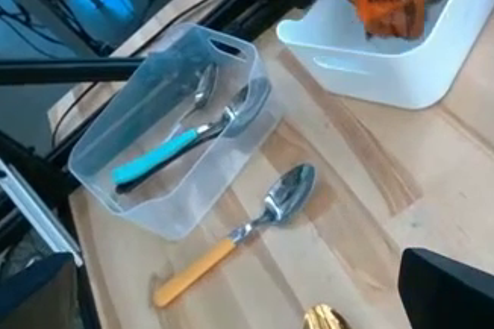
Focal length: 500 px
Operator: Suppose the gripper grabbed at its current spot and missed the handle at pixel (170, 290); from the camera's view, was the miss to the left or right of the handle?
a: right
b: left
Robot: a
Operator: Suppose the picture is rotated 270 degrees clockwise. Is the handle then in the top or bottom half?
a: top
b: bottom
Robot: b
